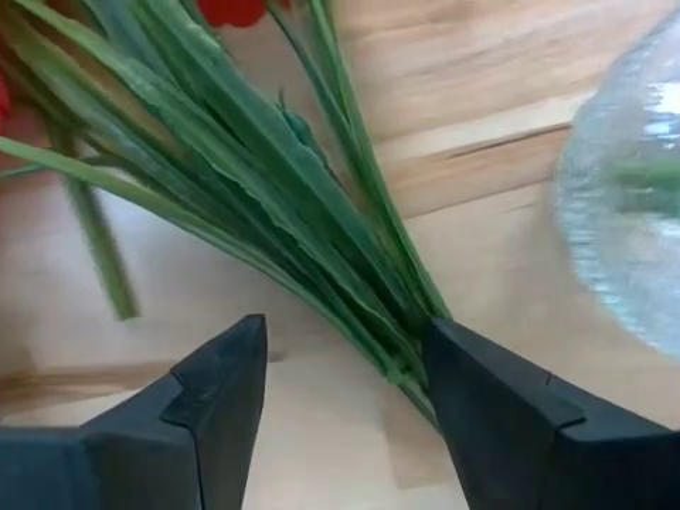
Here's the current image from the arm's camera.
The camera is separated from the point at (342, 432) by 13.1 cm.
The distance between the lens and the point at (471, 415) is 8.4 cm.
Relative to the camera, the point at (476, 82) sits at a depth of 11.4 cm.
